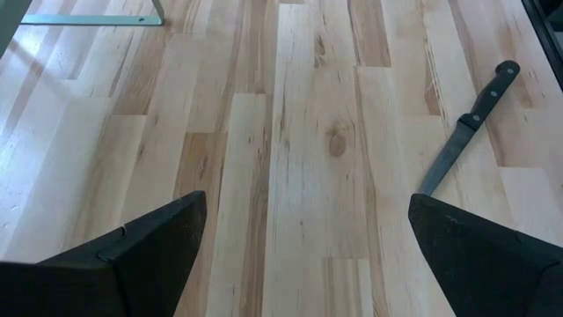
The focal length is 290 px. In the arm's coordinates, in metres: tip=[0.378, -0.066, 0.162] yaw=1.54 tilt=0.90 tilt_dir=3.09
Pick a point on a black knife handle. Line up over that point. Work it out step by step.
Black knife handle: at (507, 70)
Spot straight below the gripper: (292, 277)
Gap right in the image ≈ 0.239 m
Gap up in the image ≈ 0.206 m
Image right, in the arm's axes = (cos(yaw), sin(yaw)) = (cos(1.54), sin(1.54)) = (0.031, 1.000)
Image up, in the arm's axes = (-sin(yaw), cos(yaw)) = (-1.000, 0.031)
Move = gap right × image right + gap up × image up = 0.239 × (0.031, 1.000) + 0.206 × (-1.000, 0.031) = (-0.199, 0.245) m
Target = tip + move = (0.378, -0.066) + (-0.199, 0.245) = (0.179, 0.179) m
Distance to move = √((-0.199)² + 0.245²) = 0.316 m
Lined up before the move (within 0.02 m)? 0.316 ≥ 0.02, so no
